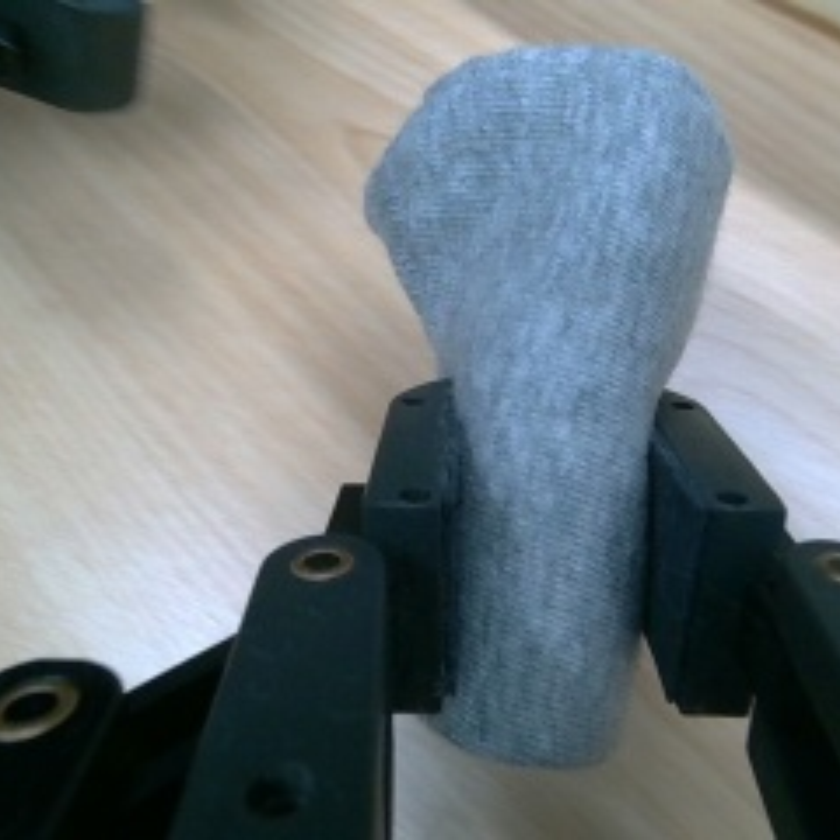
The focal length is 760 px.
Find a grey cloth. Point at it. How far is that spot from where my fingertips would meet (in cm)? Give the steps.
Where the fingertips would meet: pixel (538, 464), depth ≈ 11.2 cm
Grey cloth: pixel (547, 183), depth ≈ 8.1 cm
Forward = object depth - fingertip depth = 8.1 - 11.2 = -3.1 cm
Right of the fingertips ≈ -0.1 cm
Down from the fingertips ≈ -3.2 cm
Distance = sqrt(forward^2 + right^2 + down^2) = sqrt((-3.1)^2 + (-0.1)^2 + (-3.2)^2) = 4.5 cm
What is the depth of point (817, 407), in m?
0.131
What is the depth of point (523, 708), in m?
0.082
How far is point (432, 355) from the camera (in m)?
0.146
